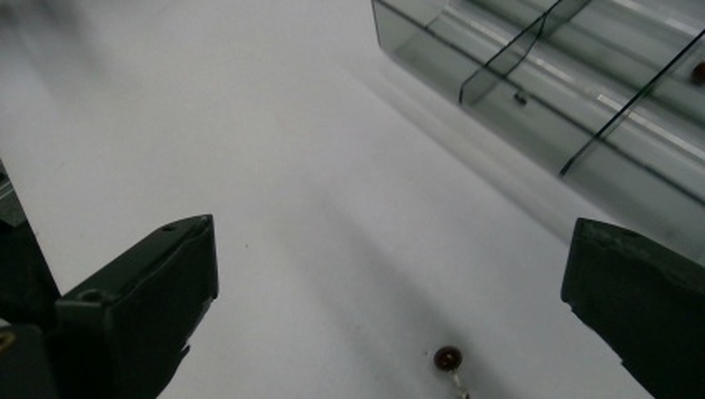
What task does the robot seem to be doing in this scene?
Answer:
It seems to be sorting small parts into a divided clear container.
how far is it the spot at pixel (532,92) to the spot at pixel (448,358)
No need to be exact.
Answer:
0.14 m
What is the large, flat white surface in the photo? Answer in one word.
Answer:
Table
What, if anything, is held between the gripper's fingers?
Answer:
Nothing, it's empty
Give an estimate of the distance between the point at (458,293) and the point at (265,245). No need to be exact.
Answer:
0.10 m
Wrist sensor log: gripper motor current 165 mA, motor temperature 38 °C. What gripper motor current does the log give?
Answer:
The gripper motor current is 165 mA.
